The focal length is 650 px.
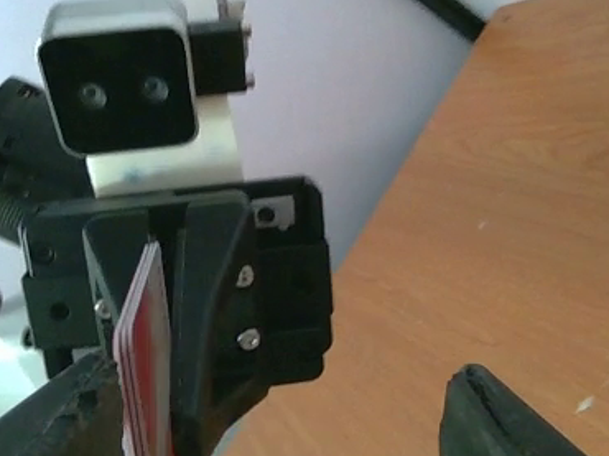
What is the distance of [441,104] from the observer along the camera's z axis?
2.663 feet

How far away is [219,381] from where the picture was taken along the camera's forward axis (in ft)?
0.633

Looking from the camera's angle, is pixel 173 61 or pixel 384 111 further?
pixel 384 111

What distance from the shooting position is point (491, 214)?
607 millimetres

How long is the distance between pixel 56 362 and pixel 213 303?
0.088m

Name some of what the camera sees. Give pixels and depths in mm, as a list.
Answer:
- cards (144, 349): 121 mm

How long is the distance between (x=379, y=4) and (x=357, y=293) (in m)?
0.393

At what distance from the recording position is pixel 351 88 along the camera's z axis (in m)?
0.861

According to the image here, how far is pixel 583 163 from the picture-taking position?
0.535 m

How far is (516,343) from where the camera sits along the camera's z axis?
0.500m

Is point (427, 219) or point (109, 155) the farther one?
point (427, 219)

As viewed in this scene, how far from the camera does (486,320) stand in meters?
0.540

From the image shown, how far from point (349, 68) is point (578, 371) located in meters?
0.532

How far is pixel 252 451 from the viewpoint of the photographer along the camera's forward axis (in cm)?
76.1

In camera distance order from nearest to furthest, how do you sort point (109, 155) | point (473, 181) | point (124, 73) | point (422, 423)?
point (124, 73)
point (109, 155)
point (422, 423)
point (473, 181)

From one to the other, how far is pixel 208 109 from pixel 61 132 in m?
0.045

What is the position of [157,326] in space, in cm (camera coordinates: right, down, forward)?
(-3.1, 2.1, 13.9)

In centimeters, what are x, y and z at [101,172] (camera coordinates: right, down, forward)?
(-6.6, -1.8, 20.6)
